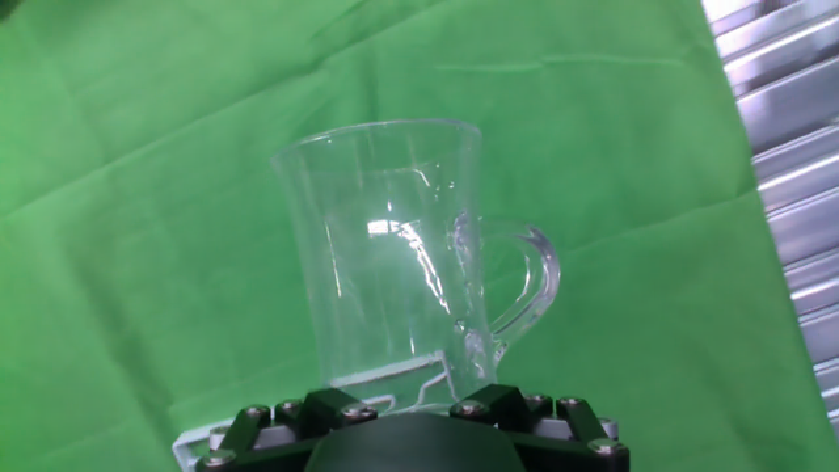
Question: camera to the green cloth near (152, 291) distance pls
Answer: Its depth is about 43.4 centimetres.

